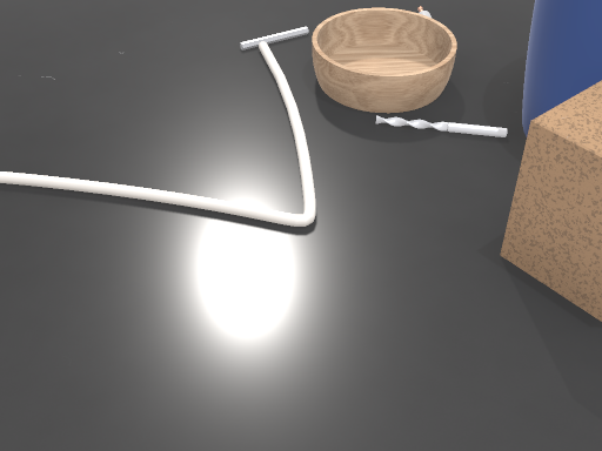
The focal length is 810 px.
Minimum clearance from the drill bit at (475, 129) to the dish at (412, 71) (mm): 9
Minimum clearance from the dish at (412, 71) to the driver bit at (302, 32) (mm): 34
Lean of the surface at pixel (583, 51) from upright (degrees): 2
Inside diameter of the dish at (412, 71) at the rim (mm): 87
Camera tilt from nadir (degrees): 49
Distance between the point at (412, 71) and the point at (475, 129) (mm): 76
